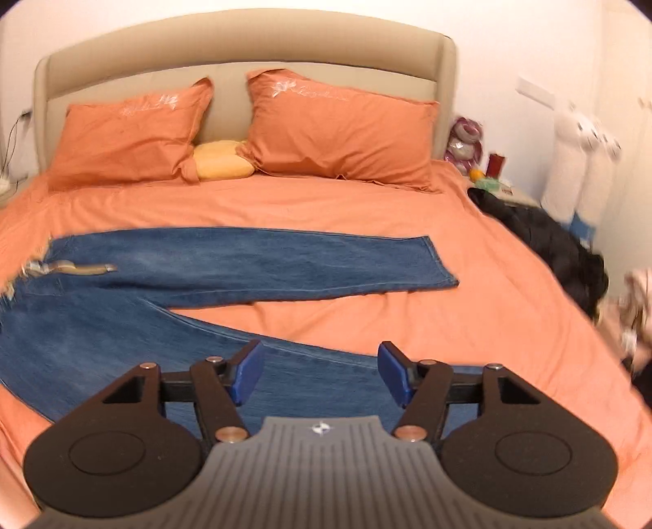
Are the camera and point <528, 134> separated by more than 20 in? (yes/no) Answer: Yes
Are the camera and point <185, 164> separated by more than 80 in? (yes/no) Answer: No
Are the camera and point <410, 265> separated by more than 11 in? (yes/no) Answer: Yes
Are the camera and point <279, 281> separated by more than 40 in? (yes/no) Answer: No
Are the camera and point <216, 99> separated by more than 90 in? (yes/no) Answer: No
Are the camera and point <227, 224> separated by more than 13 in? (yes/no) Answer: Yes
